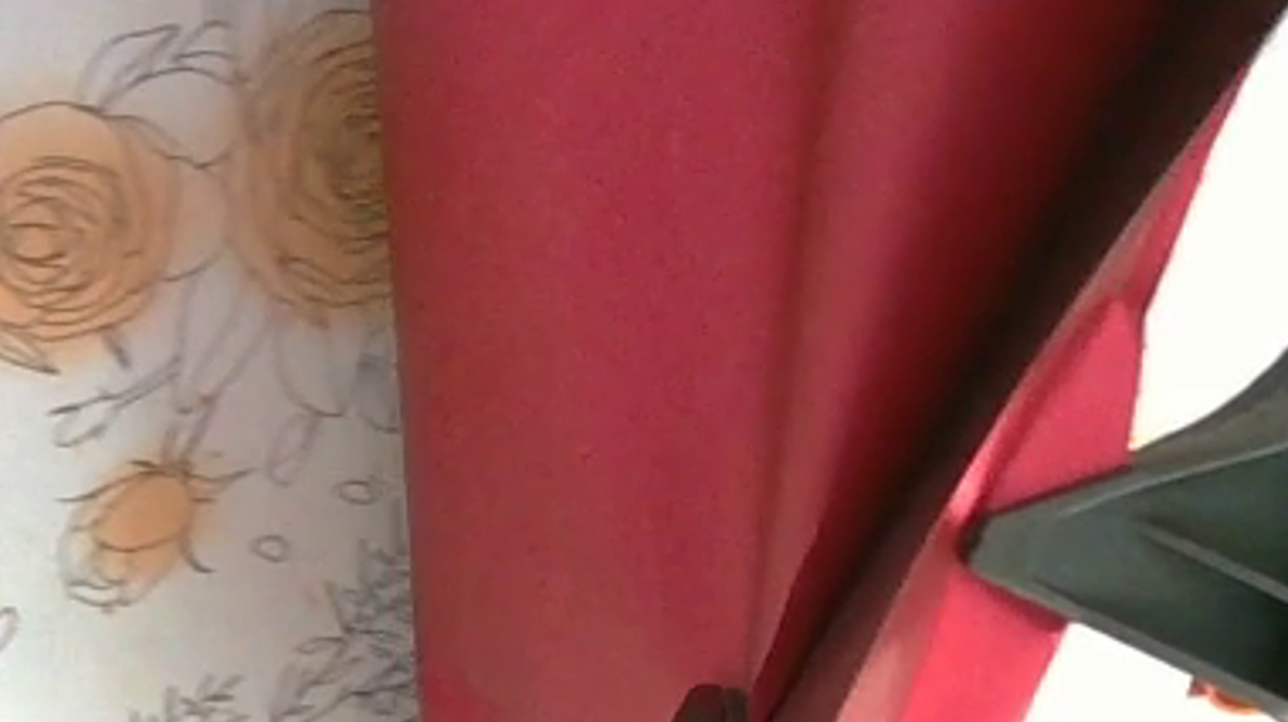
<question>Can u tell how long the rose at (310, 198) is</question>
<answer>I'd say 0.037 m.</answer>
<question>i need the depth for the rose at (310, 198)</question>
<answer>Somewhere near 0.171 m.</answer>
